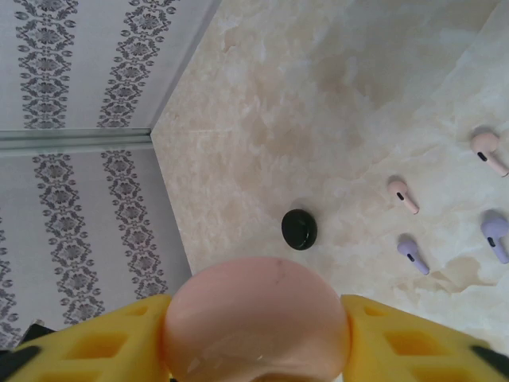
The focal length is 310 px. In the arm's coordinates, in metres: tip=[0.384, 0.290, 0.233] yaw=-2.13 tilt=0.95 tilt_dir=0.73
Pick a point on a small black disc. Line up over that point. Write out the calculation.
Small black disc: pixel (299, 229)
Going straight down, the gripper lands at: (256, 312)
Error right in the image ~ -0.179 m (measured in the arm's xy plane; from this camera angle, the point appears right of the landing spot)
Error up in the image ~ -0.065 m (measured in the arm's xy plane; from this camera angle, the point appears above the landing spot)
Image right, in the arm's axes = (cos(yaw), sin(yaw)) = (cos(-2.13), sin(-2.13)) = (-0.531, -0.848)
Image up, in the arm's axes = (-sin(yaw), cos(yaw)) = (0.848, -0.531)
Move = error right * image right + error up * image up = -0.179 * (-0.531, -0.848) + (-0.065) * (0.848, -0.531) = (0.040, 0.186) m
Goal = tip + move = (0.384, 0.290) + (0.040, 0.186) = (0.424, 0.476) m
Length of the move = sqrt(0.040**2 + 0.186**2) = 0.190 m
Lined up to begin with (within 0.02 m)? 0.190 >= 0.02, so no
